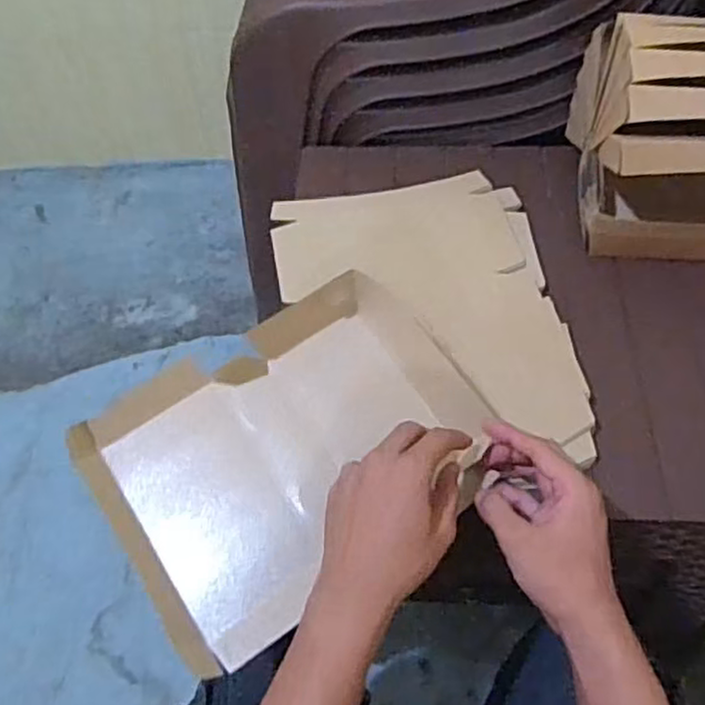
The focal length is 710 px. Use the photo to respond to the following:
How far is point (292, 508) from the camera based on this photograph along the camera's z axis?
569mm

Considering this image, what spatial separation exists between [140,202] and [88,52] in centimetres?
32.6

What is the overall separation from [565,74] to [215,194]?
987 mm

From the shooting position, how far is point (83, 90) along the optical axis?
158.2 centimetres

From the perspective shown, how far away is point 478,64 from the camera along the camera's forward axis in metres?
0.813

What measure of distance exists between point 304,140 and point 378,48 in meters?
0.134

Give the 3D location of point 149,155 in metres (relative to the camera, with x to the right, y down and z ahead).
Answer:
(-0.490, -0.476, 1.714)

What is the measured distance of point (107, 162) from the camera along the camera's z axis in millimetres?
1718

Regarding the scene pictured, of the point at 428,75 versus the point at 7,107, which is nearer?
the point at 428,75

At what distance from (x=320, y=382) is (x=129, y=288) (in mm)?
1028

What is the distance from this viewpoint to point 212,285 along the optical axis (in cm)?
150.5

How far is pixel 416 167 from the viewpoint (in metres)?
0.813

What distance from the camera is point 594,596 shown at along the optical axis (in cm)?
45.3

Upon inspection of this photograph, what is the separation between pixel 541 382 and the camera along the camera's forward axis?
2.039ft

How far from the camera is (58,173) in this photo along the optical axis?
5.568 feet

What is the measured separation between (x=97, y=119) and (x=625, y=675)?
5.250 feet

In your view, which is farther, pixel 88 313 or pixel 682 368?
pixel 88 313

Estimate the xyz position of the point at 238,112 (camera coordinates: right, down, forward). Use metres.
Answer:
(-0.143, -0.300, 0.886)

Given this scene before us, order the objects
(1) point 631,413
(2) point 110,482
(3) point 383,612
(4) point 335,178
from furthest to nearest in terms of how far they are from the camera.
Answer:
(4) point 335,178 → (1) point 631,413 → (2) point 110,482 → (3) point 383,612

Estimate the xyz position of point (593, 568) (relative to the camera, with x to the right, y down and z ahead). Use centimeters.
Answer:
(15.6, 14.0, 46.0)

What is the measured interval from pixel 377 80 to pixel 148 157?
1.046 metres

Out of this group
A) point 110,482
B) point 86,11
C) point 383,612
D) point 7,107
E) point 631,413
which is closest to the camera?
point 383,612
